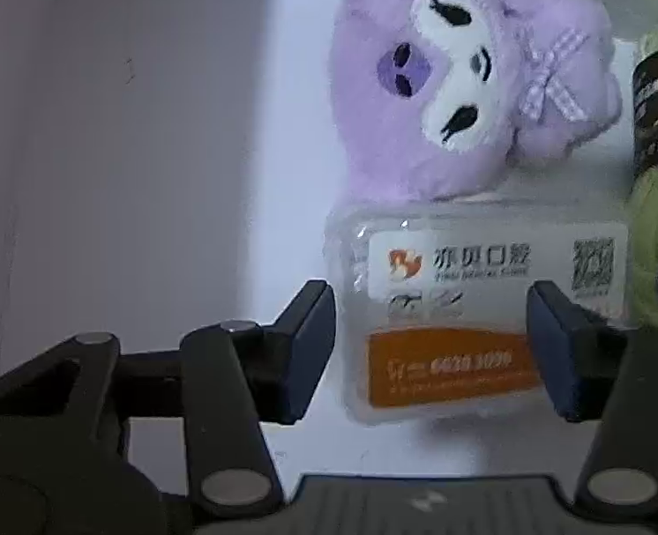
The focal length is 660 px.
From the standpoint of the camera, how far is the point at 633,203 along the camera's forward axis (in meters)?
0.198

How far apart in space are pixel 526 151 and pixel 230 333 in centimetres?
13.4

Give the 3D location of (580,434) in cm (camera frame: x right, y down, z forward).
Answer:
(8.3, 6.0, 21.0)

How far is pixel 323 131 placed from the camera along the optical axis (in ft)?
0.678

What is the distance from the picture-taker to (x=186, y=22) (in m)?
0.203

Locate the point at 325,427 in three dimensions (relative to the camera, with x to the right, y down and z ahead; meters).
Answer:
(-0.002, 0.049, 0.199)

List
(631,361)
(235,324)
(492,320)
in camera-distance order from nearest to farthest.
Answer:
(631,361) < (235,324) < (492,320)

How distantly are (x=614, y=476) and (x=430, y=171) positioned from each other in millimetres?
132

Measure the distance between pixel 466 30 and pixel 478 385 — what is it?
0.099 m

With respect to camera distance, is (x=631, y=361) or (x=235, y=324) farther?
(x=235, y=324)

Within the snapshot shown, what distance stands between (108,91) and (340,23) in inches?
3.03

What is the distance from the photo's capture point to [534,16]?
7.51 inches

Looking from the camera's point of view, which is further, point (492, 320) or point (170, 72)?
point (170, 72)

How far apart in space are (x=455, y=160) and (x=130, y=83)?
0.104 m

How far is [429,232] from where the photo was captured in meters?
0.160

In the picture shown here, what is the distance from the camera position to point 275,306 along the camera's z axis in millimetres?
197

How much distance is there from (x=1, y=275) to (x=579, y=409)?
16.0cm

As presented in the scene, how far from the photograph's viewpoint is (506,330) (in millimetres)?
164

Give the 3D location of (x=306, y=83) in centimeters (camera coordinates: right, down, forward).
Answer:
(-0.8, -5.9, 20.8)

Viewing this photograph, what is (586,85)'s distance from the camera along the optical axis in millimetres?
197

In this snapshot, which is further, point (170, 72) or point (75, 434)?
point (170, 72)

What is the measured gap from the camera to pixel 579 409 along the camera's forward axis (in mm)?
102

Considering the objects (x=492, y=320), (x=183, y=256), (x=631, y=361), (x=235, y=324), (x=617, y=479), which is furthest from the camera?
(x=183, y=256)
